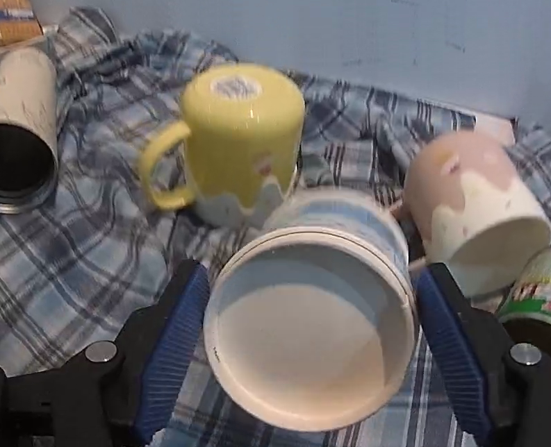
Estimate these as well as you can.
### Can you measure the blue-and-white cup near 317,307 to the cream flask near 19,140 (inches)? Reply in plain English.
Looks like 11.5 inches.

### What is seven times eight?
Fifty-six

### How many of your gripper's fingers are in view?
Two

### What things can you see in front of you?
Three cups, a cream cylindrical container, a green can and a plaid cloth

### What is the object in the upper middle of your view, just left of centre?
An upside-down yellow mug

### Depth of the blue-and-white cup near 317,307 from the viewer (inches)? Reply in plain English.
Close to 4.4 inches.

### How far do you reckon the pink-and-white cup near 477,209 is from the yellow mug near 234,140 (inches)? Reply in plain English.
I'd say 5.9 inches.

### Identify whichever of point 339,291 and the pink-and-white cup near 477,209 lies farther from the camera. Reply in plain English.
The pink-and-white cup near 477,209, by depth.

